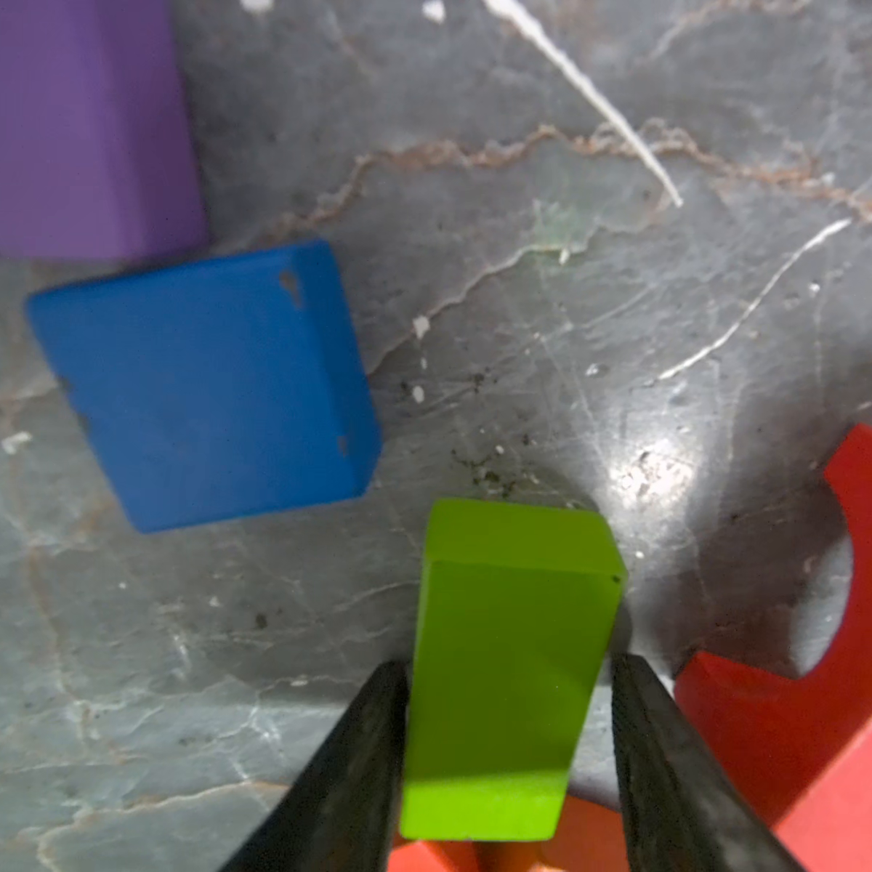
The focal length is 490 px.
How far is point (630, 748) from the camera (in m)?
0.078
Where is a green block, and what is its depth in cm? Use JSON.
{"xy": [523, 567], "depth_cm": 7.1}
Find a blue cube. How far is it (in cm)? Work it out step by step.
Pixel: (203, 358)
Endpoints: (184, 265), (228, 518)
Size in pixels = sqrt((228 - 184)**2 + (518 - 265)**2) = 257 px
Actual size ~ 2.9 cm
Depth = focal length * actual size / size in pixels = 490 * 2.9 / 257 = 5.5 cm
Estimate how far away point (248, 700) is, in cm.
9.5
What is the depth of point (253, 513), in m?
0.063
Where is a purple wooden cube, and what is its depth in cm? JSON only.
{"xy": [0, 119], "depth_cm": 4.5}
